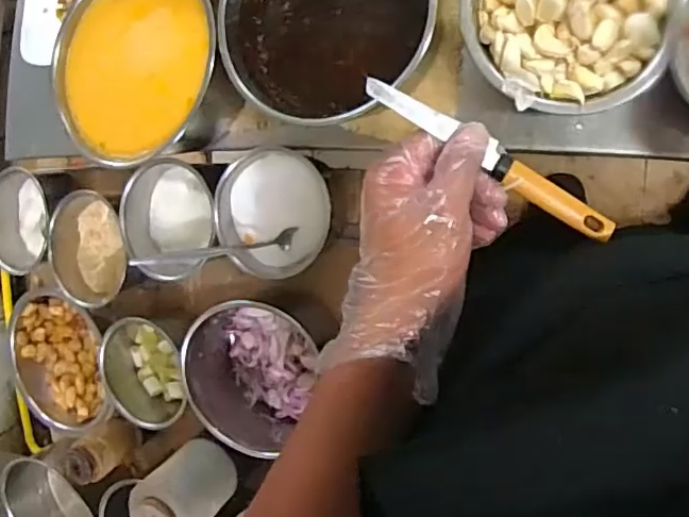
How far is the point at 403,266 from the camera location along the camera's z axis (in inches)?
15.48

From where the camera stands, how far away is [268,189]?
649mm

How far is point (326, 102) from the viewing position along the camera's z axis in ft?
1.761

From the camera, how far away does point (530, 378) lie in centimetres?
32.9

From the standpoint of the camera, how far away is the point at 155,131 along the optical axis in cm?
54.6

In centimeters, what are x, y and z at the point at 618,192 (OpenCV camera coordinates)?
(59.4, -14.7, 133.8)

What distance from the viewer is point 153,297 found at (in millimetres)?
768

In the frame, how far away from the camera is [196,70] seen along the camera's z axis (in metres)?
0.520

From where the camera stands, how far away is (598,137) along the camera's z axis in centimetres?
54.2

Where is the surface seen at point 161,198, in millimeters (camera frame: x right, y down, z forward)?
(-206, -63, 701)

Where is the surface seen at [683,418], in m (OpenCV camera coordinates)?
(0.160, 0.080, 0.279)

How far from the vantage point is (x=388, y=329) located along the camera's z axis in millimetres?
393
